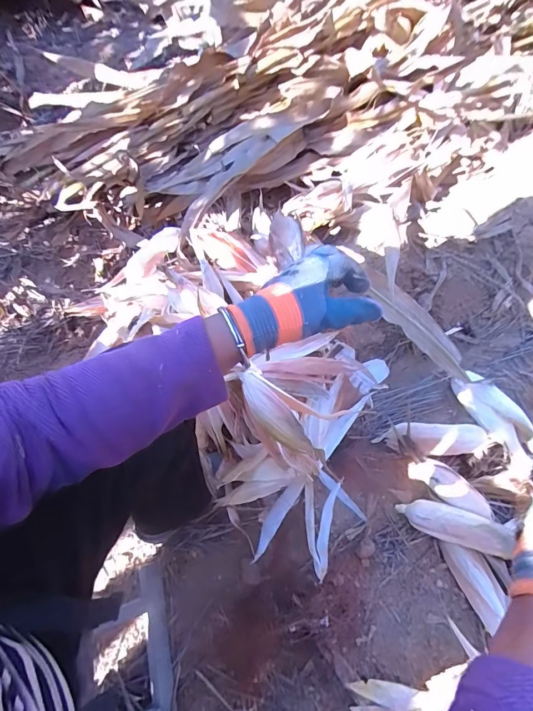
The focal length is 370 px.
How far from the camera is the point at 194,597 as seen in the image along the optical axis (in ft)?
2.195

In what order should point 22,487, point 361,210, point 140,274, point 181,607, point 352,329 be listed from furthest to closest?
point 361,210
point 352,329
point 140,274
point 181,607
point 22,487

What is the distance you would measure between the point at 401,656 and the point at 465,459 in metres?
0.365

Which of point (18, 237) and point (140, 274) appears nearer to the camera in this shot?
point (140, 274)

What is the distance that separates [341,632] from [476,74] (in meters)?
1.521

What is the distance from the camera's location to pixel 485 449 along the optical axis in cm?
76.5

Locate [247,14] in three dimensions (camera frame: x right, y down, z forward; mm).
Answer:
(-58, -1039, 1133)

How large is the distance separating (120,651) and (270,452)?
0.421 metres

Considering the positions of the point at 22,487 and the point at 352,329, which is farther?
the point at 352,329

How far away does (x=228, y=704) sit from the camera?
61.6 cm

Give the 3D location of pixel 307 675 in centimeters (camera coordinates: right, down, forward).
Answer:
(6.9, 53.2, 61.8)

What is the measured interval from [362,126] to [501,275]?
2.006 ft

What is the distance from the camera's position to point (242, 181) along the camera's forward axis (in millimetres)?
1007

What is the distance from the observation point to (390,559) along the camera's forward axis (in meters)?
0.709

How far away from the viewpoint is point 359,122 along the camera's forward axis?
1.118m

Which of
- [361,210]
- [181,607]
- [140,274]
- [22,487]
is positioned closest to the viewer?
[22,487]

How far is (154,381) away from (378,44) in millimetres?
1345

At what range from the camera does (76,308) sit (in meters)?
0.801

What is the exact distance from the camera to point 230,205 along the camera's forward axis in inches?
36.25

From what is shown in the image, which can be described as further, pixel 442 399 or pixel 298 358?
pixel 442 399

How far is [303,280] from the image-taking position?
324 millimetres

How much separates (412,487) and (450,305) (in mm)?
444

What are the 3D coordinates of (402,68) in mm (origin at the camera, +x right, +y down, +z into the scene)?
(375, -791, 1025)
